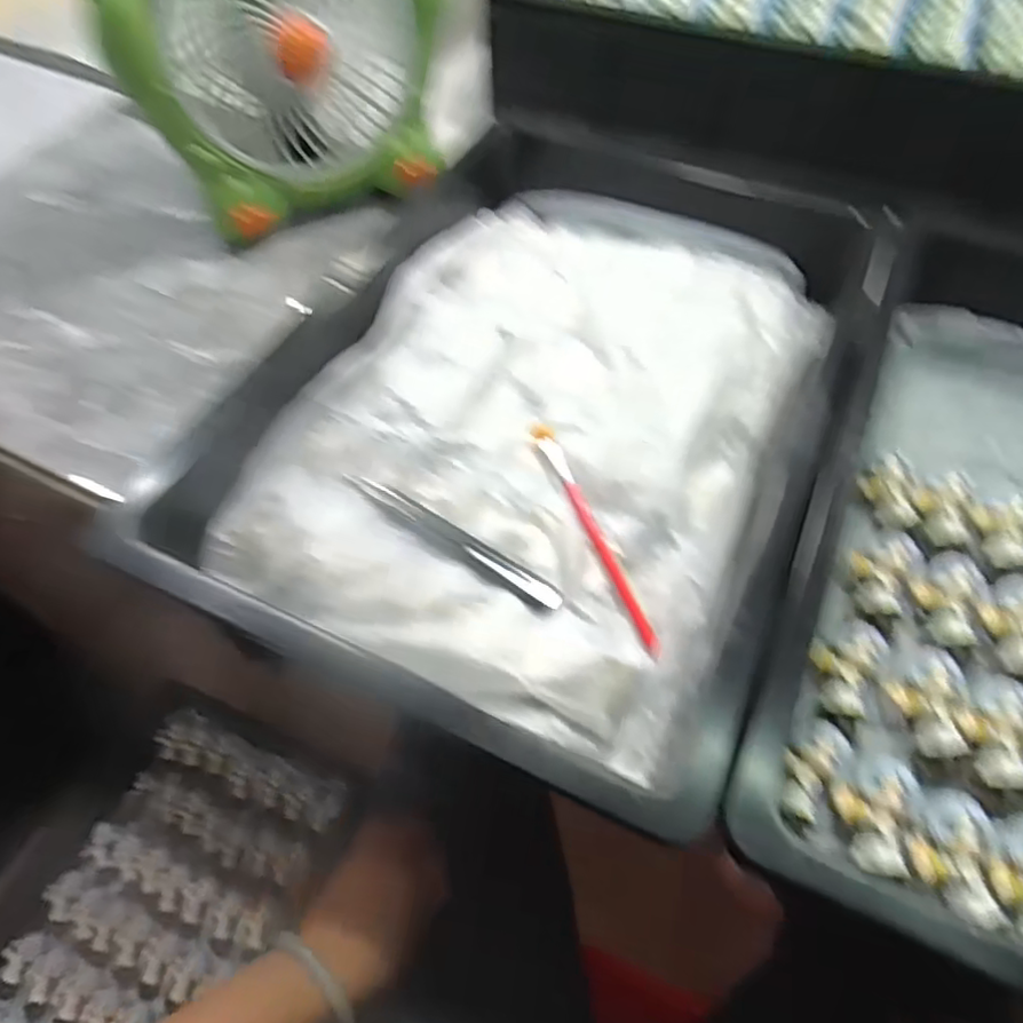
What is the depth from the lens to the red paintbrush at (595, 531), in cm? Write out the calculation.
Opposite edges: (535, 425), (658, 652)
True span across the line of sight ≈ 14.9 cm
Span in pixels = √((658 - 535)² + (652 - 425)²) = 258 px
Focal length ≈ 720 px
Distance = focal length · true span / span in pixels = 720 · 14.9 / 258 = 41.6 cm
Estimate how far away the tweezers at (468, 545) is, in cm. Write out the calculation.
Opposite edges: (351, 477), (560, 606)
True span across the line of sight ≈ 14.3 cm
Span in pixels = √((560 - 351)² + (606 - 477)²) = 246 px
Distance = focal length · true span / span in pixels = 720 · 14.3 / 246 = 41.9 cm
